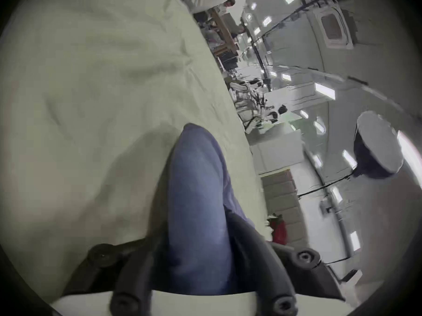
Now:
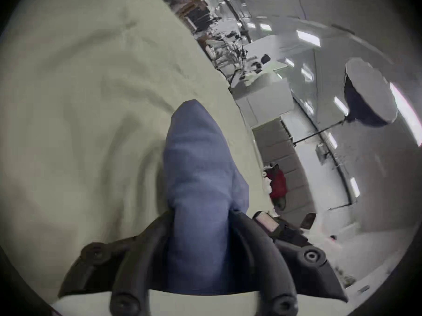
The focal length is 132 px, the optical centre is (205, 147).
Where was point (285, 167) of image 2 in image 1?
[287, 219]
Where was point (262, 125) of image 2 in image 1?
[270, 175]
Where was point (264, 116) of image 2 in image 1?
[273, 166]
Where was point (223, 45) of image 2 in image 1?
[245, 90]
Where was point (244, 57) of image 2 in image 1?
[263, 105]
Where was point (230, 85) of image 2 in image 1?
[245, 131]
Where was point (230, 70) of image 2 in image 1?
[247, 115]
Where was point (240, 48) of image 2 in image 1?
[261, 96]
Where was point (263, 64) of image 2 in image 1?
[279, 115]
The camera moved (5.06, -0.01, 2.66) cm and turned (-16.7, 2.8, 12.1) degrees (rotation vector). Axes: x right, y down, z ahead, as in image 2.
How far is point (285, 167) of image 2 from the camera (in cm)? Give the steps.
Same point in image 1: (287, 219)
Lens distortion: too large to triangulate
Depth ≈ 102.4 cm
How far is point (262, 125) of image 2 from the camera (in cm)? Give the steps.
Same point in image 1: (270, 175)
Lens distortion: too large to triangulate
Depth ≈ 140.6 cm
